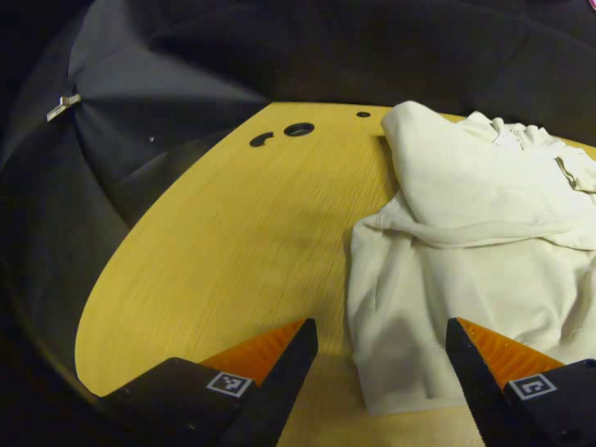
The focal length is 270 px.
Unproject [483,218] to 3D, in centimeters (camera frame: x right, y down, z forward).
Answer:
(18.7, -0.4, 21.8)

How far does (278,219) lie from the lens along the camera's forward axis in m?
0.289

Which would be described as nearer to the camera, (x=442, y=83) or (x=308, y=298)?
(x=308, y=298)

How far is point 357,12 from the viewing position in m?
0.263

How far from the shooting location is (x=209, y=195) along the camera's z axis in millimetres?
356

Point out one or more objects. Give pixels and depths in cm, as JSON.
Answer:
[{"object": "wooden table", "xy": [231, 236], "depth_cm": 28.9}, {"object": "cream-white garment", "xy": [509, 252], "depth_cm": 18.6}]

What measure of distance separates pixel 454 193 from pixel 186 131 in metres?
0.596

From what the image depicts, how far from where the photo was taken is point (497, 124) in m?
0.324

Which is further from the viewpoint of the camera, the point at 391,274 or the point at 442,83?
the point at 442,83

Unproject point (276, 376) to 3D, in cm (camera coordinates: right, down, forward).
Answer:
(-1.4, 6.6, 8.7)

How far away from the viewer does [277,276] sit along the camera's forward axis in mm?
239

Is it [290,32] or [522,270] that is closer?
[522,270]

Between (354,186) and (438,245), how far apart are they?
0.434ft

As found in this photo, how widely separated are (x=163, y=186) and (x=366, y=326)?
64.4 cm

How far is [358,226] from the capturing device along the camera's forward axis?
0.813 ft

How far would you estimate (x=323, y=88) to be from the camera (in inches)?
17.54

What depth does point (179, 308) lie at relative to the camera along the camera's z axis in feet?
0.786

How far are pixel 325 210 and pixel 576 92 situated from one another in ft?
1.553
